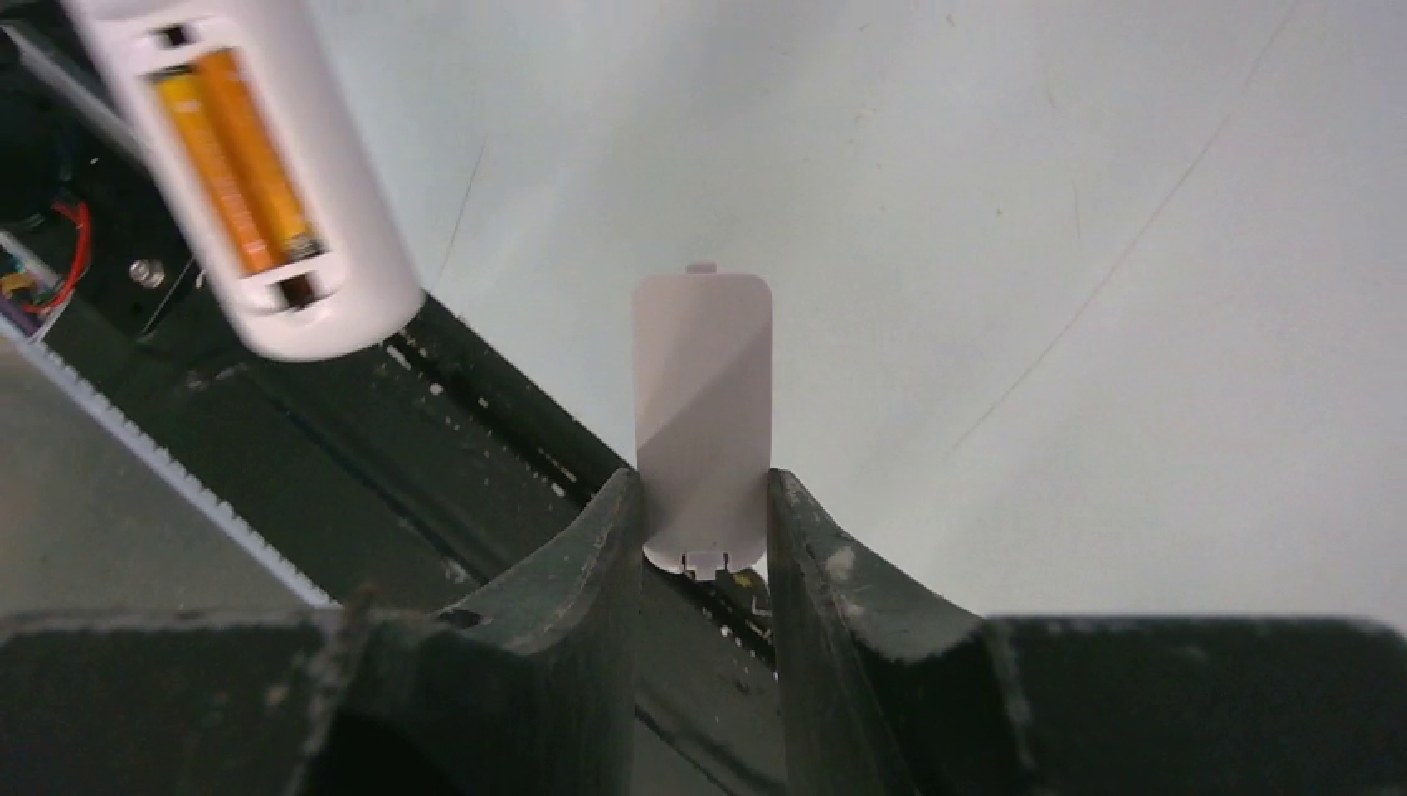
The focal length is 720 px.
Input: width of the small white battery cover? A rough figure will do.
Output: The small white battery cover: about 3 cm.
